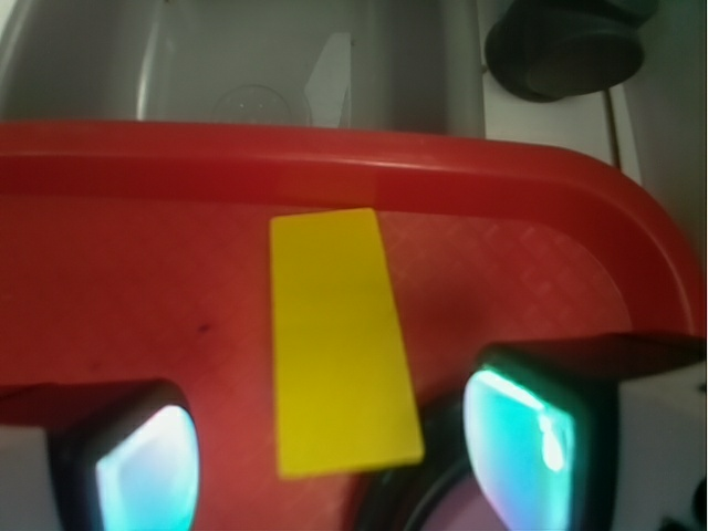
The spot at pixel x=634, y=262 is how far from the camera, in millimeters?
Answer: Close to 99 mm.
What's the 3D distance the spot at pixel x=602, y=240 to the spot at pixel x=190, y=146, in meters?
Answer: About 0.116 m apart.
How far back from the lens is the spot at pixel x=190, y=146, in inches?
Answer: About 3.5 in.
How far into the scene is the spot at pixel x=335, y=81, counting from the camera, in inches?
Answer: I'd estimate 6.8 in.
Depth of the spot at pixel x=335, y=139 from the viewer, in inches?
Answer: 3.6 in, roughly.
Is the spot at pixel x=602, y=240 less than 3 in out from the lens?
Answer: no
